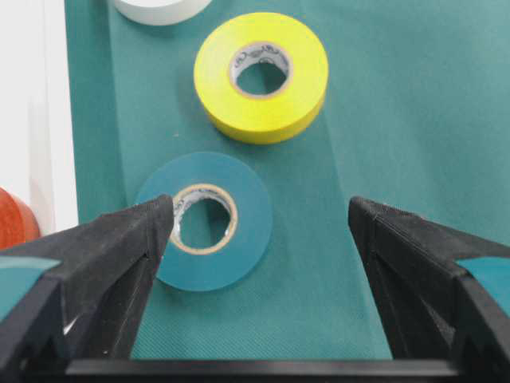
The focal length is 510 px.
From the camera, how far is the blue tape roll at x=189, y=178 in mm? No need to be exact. ~265 mm.
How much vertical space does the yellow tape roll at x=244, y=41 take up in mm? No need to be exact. ~20 mm.
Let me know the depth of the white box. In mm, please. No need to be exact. ~294 mm.
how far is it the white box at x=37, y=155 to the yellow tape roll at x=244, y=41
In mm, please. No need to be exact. ~137 mm.
